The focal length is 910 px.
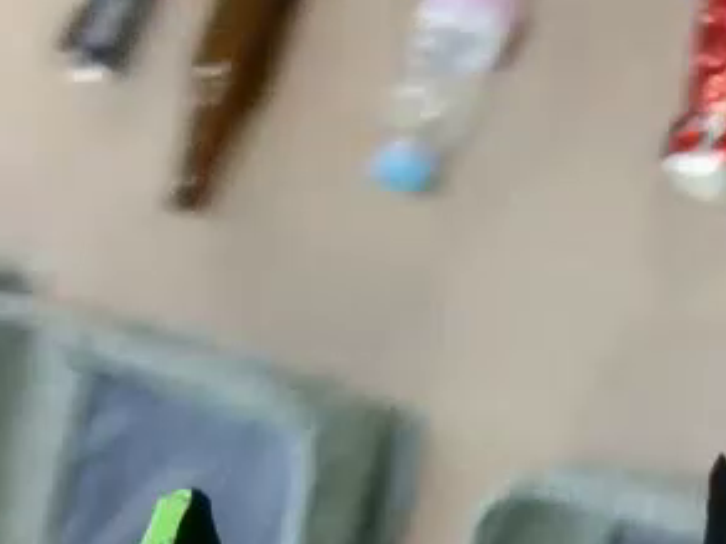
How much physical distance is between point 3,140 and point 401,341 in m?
0.494

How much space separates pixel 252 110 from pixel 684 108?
0.294 meters

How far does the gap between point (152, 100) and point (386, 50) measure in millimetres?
220

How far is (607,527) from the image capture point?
1.271 feet

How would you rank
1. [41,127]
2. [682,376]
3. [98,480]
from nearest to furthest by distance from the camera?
1. [682,376]
2. [98,480]
3. [41,127]

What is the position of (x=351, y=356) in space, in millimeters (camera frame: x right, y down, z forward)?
(-7, 47, 504)

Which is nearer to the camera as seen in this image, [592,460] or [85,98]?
[592,460]

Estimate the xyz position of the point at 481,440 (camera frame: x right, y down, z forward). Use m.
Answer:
(0.058, 0.084, 0.442)

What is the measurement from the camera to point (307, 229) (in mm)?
553

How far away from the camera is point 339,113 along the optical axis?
563mm

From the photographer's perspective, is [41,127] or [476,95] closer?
[476,95]

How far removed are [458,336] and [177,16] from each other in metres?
0.384

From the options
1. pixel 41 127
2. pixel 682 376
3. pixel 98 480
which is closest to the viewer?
pixel 682 376

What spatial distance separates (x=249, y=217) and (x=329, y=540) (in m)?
0.243

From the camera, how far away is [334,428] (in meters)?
0.420

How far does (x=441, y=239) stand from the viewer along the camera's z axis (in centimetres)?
49.0

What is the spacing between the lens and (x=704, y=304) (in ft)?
1.270

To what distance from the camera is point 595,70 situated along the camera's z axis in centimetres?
45.3

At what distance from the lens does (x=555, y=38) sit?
47.5cm

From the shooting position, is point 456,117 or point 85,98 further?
point 85,98

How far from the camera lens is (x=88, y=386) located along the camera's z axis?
57.4 cm

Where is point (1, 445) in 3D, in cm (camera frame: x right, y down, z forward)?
(-23.9, 11.3, 55.9)

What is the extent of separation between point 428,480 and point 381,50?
0.875 ft
